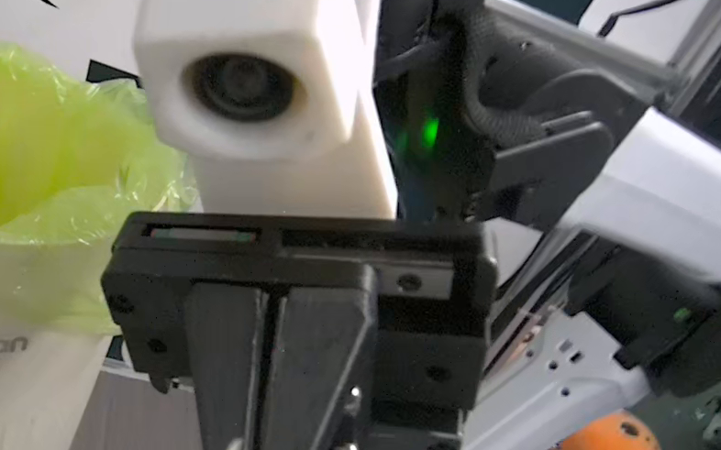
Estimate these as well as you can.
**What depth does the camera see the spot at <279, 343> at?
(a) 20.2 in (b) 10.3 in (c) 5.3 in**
c

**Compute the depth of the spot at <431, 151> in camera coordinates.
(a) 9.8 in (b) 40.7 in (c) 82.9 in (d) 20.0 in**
a

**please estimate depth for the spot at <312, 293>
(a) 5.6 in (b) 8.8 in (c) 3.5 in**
a

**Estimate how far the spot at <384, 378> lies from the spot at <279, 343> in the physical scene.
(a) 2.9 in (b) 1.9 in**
b

